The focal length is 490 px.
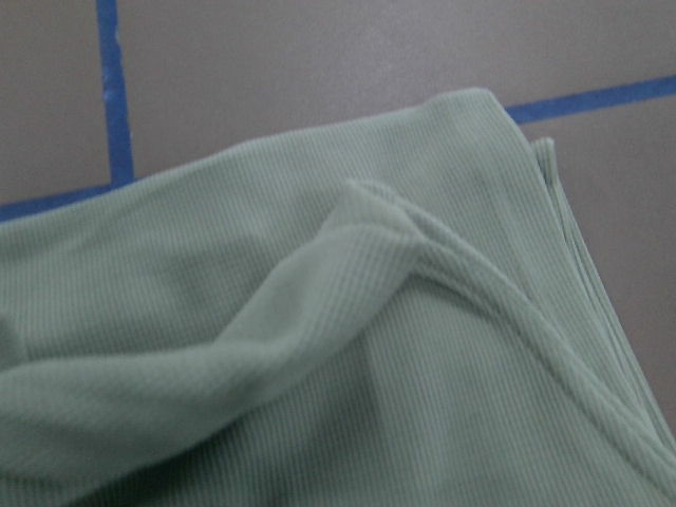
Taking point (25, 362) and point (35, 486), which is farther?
point (25, 362)

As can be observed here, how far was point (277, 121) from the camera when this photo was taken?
219mm

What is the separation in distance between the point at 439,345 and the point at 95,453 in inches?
4.62

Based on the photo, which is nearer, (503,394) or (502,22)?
(503,394)

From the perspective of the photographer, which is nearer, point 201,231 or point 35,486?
point 35,486

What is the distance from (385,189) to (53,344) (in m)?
0.14

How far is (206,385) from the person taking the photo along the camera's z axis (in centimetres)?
14.9

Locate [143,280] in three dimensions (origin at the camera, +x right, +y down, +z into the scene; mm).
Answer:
(-73, 11, 182)

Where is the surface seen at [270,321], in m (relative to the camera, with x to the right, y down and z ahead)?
(-0.023, 0.024, 0.165)

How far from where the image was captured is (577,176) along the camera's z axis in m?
0.21

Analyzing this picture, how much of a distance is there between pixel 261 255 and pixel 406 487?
0.10 m

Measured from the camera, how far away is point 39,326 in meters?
0.18

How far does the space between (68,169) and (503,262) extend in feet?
0.61

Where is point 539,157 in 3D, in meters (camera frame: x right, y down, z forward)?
(0.082, -0.039, 0.201)

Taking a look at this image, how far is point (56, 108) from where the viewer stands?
221mm

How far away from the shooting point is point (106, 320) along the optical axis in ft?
0.58

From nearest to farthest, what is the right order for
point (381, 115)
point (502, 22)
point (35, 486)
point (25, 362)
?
1. point (35, 486)
2. point (25, 362)
3. point (381, 115)
4. point (502, 22)

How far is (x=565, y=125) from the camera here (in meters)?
0.22

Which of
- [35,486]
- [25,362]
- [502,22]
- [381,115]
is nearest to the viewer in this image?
[35,486]

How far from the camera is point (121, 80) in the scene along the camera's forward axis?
22.6cm

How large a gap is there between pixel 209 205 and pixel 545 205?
0.13 meters

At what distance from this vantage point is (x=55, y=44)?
233 mm

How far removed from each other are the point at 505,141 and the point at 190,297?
0.458 ft
